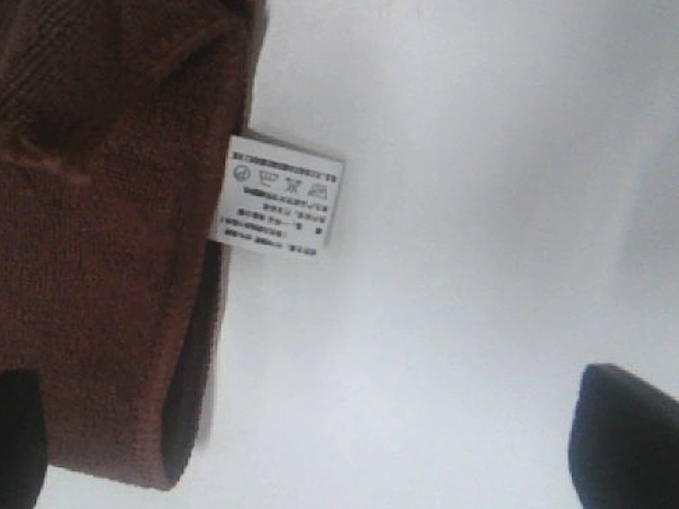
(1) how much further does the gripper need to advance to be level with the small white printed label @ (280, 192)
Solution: ~2.1 in
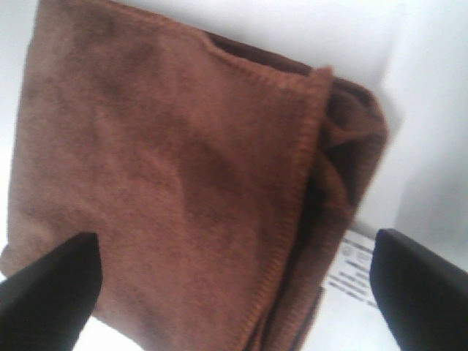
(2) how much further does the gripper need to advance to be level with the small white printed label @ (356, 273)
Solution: ~0.8 in
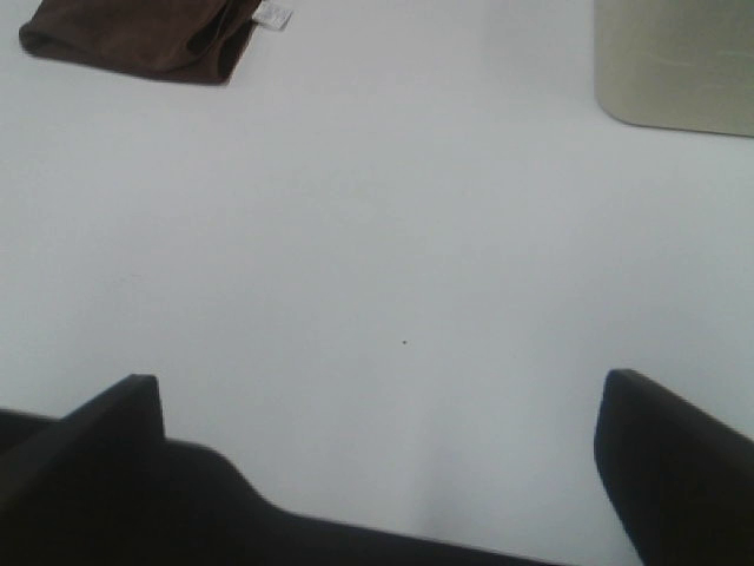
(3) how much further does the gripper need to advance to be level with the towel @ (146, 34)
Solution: ~15.8 in
